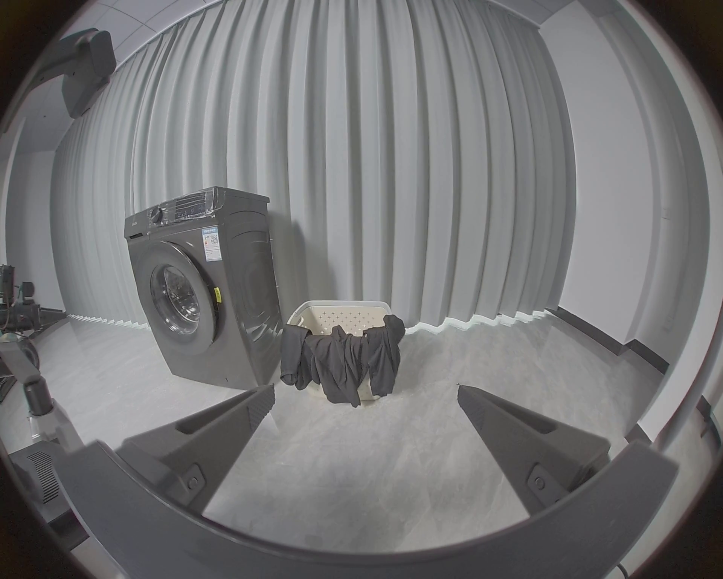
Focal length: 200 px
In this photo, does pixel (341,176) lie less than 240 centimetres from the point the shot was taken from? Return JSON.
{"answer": true}
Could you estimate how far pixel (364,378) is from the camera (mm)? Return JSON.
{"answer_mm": 678}
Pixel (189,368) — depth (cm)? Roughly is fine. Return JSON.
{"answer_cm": 72}
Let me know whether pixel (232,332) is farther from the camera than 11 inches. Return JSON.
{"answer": true}
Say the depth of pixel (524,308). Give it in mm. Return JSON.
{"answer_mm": 1321}
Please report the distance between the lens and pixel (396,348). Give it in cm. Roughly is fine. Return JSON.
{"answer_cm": 64}
